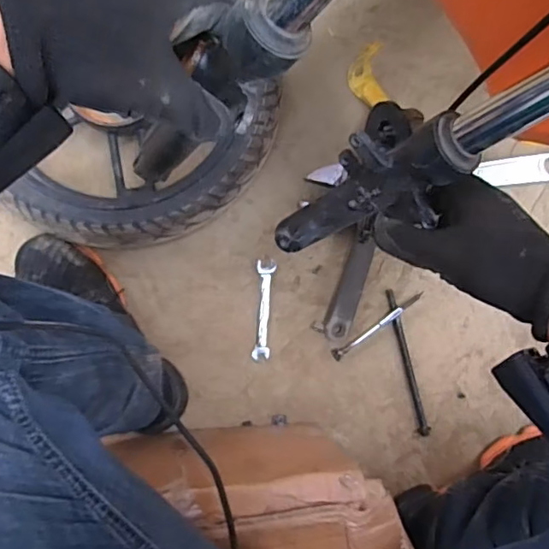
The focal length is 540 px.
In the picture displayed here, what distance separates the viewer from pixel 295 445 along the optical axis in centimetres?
59.3

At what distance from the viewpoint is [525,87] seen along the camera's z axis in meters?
0.30

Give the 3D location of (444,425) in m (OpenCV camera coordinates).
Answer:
(0.219, 0.194, 0.693)

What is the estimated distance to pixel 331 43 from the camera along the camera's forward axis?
720 millimetres

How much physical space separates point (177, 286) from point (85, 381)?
25.7cm

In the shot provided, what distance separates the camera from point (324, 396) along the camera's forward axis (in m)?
0.70

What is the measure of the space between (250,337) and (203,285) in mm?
89

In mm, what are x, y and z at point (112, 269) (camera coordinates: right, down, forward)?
(-202, -6, 685)

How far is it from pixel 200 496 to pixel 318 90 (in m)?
0.52

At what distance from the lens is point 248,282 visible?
696 mm

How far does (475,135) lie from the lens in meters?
0.33

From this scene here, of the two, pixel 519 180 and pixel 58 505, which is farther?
pixel 519 180

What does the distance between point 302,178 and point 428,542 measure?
454mm

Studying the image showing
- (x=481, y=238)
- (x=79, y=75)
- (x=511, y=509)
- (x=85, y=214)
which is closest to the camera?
(x=79, y=75)

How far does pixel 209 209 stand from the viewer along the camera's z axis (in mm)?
637

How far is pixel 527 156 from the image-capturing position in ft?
2.31

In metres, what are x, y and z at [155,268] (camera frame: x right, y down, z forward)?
(-0.150, -0.008, 0.688)

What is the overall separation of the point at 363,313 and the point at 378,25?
390 millimetres

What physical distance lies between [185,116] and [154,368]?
360 mm

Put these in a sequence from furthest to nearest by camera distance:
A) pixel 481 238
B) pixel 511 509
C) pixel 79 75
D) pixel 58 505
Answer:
1. pixel 511 509
2. pixel 481 238
3. pixel 58 505
4. pixel 79 75

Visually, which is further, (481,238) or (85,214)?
(85,214)

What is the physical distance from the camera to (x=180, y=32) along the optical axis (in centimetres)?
27.4

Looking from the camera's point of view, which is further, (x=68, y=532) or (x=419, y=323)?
(x=419, y=323)
